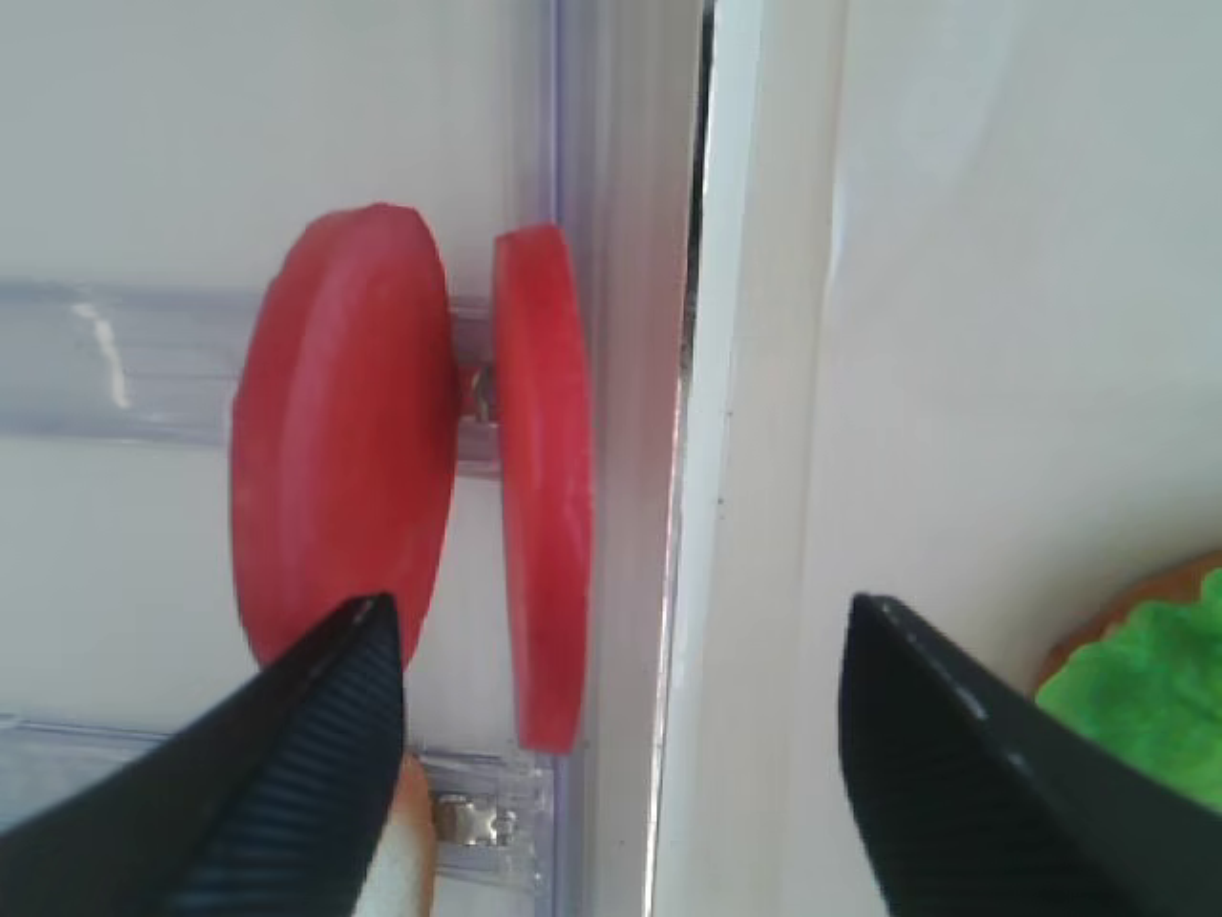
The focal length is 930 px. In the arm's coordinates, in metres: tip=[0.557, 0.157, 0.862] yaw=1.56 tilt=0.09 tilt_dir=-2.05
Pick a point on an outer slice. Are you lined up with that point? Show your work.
Outer slice: at (541, 352)
Spot straight below the gripper: (645, 426)
Gap right in the image ≈ -0.010 m
Gap up in the image ≈ 0.035 m
Image right, in the arm's axes = (cos(yaw), sin(yaw)) = (cos(1.56), sin(1.56)) = (0.011, 1.000)
Image up, in the arm's axes = (-sin(yaw), cos(yaw)) = (-1.000, 0.011)
Move = gap right × image right + gap up × image up = -0.010 × (0.011, 1.000) + 0.035 × (-1.000, 0.011) = (-0.035, -0.010) m
New position = tip + move = (0.557, 0.157) + (-0.035, -0.010) = (0.522, 0.147) m
Distance to move = √((-0.035)² + (-0.010)²) = 0.036 m
Lined up (within 0.02 m)? 0.036 ≥ 0.02, so no
